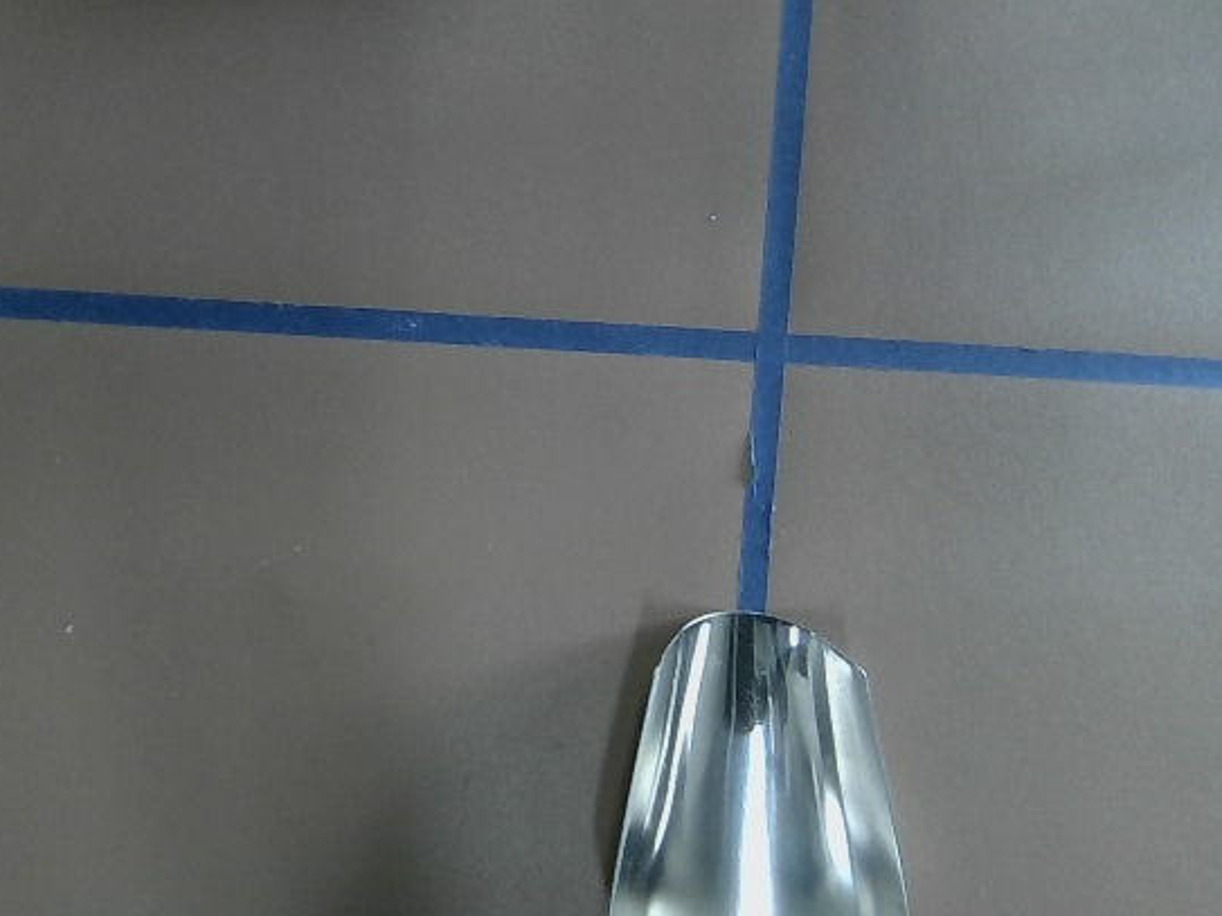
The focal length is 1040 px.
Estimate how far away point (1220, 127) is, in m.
0.350
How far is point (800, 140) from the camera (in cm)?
34.2
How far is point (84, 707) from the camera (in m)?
0.342
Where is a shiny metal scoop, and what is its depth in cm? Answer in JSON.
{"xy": [757, 894], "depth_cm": 33.3}
